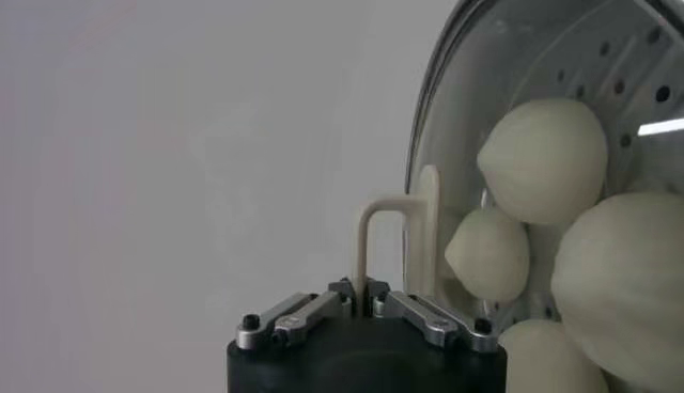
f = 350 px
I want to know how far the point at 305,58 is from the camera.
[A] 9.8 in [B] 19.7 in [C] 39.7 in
[B] 19.7 in
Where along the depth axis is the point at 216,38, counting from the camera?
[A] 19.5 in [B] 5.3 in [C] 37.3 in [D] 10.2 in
[A] 19.5 in
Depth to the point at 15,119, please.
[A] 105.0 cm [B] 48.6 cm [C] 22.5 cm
[B] 48.6 cm
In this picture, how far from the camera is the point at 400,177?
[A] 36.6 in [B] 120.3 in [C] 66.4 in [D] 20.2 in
[D] 20.2 in
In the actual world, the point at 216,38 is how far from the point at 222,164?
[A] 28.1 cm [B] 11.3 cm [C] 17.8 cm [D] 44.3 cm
[C] 17.8 cm
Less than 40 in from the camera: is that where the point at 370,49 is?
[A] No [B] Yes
[B] Yes
